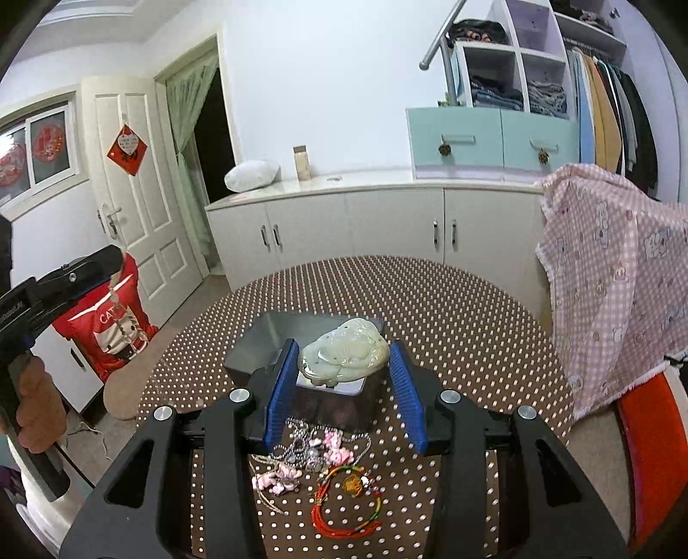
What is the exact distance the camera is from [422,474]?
17.1cm

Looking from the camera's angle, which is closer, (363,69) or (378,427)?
(378,427)

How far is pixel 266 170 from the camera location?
4.519 feet

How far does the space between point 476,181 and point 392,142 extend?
22.63 inches

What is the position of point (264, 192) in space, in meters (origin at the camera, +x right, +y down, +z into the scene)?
(-0.389, -0.432, 1.218)

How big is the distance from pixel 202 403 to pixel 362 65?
1514 millimetres

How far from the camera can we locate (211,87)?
59.77 inches

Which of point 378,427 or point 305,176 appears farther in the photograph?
point 305,176

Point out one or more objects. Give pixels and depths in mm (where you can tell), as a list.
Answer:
- open grey lid (275, 340): 255 mm
- white cabinet run (366, 219): 1008 mm
- red cord bracelet (344, 514)
- round table (452, 301): 374 mm
- pale green jade pendant (344, 354): 117 mm
- silver bead chain (297, 443)

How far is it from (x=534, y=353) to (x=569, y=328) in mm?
676

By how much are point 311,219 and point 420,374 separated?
104.0 centimetres

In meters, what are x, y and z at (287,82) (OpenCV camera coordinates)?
(-0.326, -1.133, 1.190)

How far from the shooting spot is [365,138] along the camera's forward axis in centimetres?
126.5

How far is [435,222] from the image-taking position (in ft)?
3.05

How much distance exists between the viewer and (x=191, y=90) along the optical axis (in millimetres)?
1442

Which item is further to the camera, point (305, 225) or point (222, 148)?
point (222, 148)

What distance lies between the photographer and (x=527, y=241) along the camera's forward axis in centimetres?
83.8

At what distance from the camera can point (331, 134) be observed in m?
1.30
